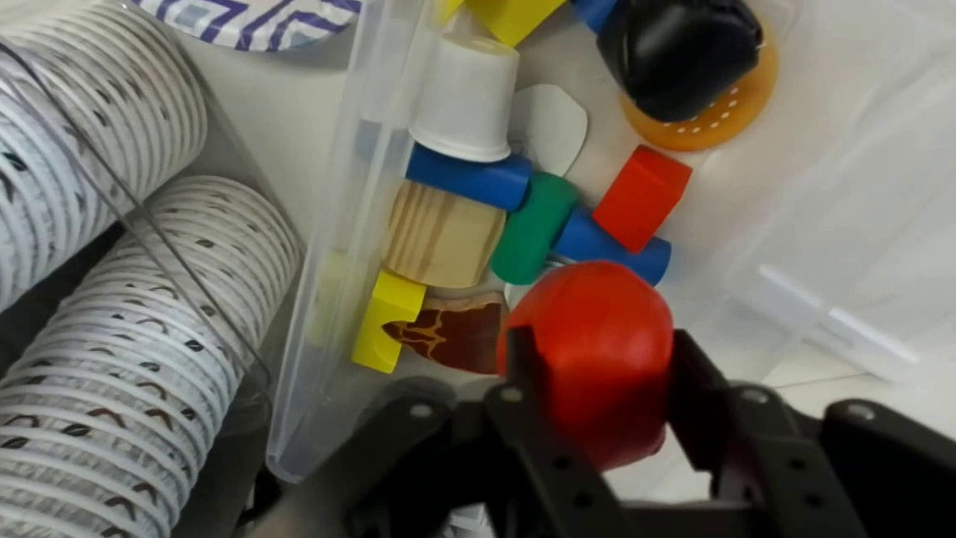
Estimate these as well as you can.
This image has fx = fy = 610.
Pushing the red ball to the paper cup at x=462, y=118 moves it, in depth from the camera, farther
the on-screen vertical direction for getting the red ball to the paper cup is up
